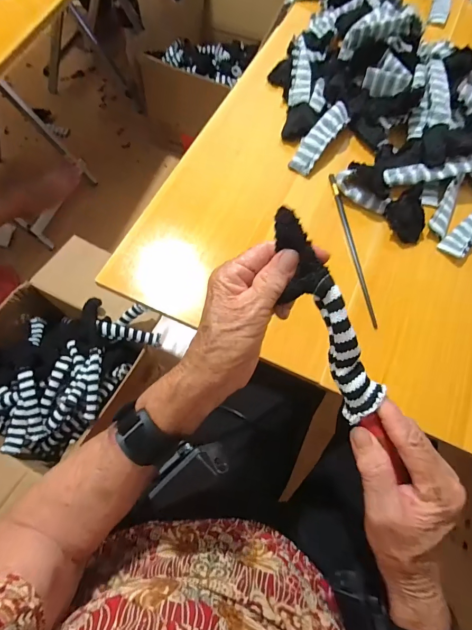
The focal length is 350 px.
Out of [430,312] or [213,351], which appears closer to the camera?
[213,351]

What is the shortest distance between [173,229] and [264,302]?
0.875ft

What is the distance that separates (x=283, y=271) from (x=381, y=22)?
0.498 m

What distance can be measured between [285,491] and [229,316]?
34.3 centimetres

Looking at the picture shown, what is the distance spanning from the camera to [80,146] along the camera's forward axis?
48.40 inches

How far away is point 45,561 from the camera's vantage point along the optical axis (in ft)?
0.819

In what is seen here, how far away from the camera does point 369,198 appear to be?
0.482 meters

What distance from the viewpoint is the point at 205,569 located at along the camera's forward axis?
11.93 inches

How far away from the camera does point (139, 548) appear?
0.335m

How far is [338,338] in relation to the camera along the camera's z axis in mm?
255

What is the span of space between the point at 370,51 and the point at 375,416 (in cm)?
57.1

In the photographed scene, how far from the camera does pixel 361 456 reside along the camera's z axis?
263 millimetres

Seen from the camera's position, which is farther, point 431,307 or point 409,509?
point 431,307

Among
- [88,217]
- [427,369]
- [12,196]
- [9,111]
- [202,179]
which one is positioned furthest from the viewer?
[9,111]

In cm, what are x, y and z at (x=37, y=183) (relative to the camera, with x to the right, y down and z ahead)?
(-56.4, -37.5, 100.1)

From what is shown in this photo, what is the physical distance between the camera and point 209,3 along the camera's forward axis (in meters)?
1.214

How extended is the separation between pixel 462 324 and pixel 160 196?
424mm

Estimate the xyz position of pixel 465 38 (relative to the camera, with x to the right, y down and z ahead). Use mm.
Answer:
(431, -520, 664)

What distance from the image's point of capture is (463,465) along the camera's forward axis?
82.2cm

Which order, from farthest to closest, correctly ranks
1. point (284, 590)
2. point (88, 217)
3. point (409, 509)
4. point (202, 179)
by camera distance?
point (88, 217)
point (202, 179)
point (284, 590)
point (409, 509)

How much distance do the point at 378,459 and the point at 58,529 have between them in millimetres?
250

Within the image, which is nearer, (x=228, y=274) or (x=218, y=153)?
(x=228, y=274)

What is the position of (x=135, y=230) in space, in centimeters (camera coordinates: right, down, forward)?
(-13.2, -11.1, 45.9)
